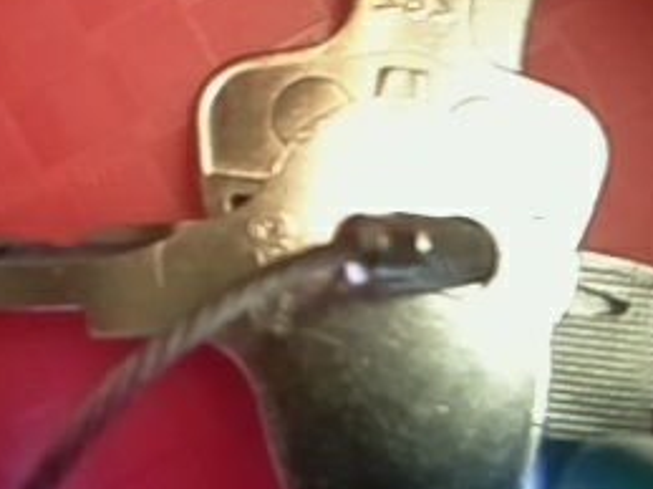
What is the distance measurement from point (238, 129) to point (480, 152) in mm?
18

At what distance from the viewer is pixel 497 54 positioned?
0.06 m

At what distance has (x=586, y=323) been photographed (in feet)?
0.22

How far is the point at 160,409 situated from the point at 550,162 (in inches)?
1.38

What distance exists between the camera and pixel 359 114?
0.200 feet

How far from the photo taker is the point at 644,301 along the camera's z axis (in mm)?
68

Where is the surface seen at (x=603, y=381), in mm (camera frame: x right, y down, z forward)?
(22, 11, 69)

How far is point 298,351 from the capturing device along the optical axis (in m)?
0.06

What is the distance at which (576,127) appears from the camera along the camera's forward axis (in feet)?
0.21

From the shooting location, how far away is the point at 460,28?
63 millimetres

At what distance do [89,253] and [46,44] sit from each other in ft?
0.06

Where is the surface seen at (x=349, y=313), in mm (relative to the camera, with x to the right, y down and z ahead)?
(2, 5, 61)

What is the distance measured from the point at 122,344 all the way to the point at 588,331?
37mm

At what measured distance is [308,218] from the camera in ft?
0.20
